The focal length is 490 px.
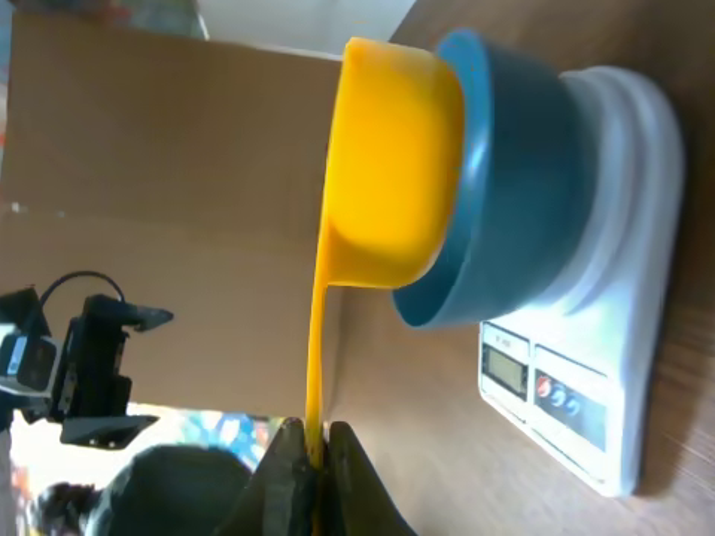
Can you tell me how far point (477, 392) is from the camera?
0.419 m

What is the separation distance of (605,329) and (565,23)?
233mm

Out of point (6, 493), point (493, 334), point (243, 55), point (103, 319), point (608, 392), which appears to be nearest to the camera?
point (608, 392)

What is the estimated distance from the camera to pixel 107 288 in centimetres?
102.7

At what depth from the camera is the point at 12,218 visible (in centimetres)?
98.5

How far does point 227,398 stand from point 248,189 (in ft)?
1.573

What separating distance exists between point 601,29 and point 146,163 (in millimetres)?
929

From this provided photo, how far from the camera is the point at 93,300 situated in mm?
449

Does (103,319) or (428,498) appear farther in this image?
(428,498)

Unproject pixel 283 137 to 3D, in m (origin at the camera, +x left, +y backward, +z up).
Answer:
(0.163, -1.054, 0.286)

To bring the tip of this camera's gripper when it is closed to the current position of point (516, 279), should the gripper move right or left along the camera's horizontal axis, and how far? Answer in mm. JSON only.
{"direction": "right", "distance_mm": 83}

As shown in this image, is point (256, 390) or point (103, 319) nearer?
point (103, 319)

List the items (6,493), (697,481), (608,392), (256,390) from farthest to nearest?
(256,390) > (6,493) > (608,392) > (697,481)

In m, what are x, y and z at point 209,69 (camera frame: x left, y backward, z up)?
(0.320, -1.018, 0.429)

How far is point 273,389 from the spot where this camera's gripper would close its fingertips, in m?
1.072

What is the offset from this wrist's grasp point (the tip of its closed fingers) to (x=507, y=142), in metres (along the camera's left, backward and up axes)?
(-0.070, -0.116, 0.088)

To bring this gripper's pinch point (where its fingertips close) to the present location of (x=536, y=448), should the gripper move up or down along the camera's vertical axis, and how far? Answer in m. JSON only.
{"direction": "down", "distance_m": 0.085}

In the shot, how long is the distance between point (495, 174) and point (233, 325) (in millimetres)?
955

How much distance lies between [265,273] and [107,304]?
633mm

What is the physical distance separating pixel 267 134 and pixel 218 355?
50.7cm

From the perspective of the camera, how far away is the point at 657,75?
26.4 centimetres

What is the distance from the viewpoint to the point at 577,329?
10.48 inches

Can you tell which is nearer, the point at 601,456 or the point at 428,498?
the point at 601,456

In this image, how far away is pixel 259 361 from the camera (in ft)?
3.629

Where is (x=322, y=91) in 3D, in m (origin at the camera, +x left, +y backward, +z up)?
(0.078, -1.061, 0.389)

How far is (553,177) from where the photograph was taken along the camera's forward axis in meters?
0.224

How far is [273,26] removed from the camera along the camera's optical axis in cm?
92.5
